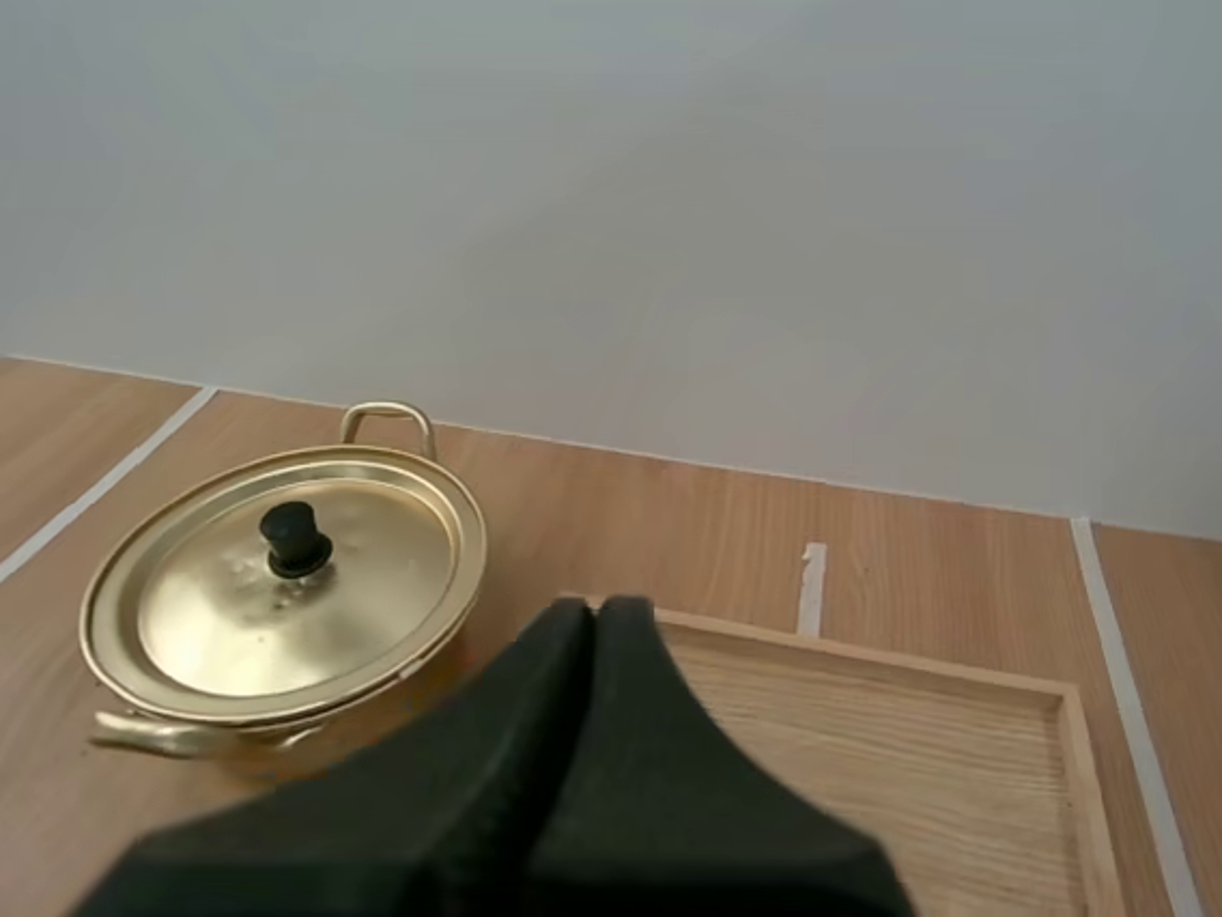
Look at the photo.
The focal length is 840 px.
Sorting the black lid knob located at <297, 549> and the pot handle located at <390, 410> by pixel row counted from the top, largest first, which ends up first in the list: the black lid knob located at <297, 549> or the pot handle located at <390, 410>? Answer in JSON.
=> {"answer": "the black lid knob"}
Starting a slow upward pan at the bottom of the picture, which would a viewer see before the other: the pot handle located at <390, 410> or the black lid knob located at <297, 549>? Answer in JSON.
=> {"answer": "the black lid knob"}
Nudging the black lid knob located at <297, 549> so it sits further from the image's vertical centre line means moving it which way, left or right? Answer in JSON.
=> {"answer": "left"}
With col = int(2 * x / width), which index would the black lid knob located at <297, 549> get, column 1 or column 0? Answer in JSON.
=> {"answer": "column 0"}
